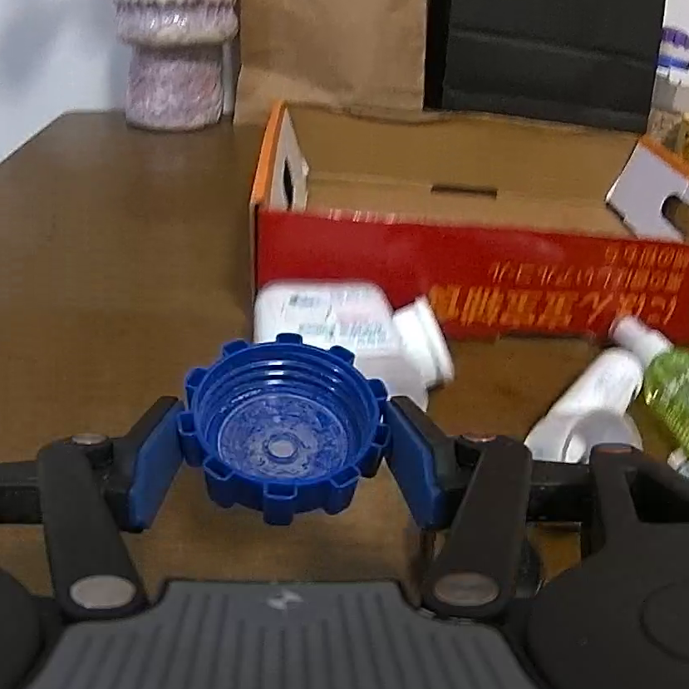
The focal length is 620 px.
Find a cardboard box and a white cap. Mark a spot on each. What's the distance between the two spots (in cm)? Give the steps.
Cardboard box: at (615, 219), depth ≈ 49.4 cm
White cap: at (416, 324), depth ≈ 27.4 cm
Offset across the image ≈ 24.1 cm
Depth offset = 49.4 - 27.4 = 22.0 cm
Distance = √(offset across the image² + depth offset²) = √(24.1² + 22.0²) = 32.6 cm
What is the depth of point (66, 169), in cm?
53.7
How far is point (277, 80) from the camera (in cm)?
66.9
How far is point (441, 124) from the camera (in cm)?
49.6
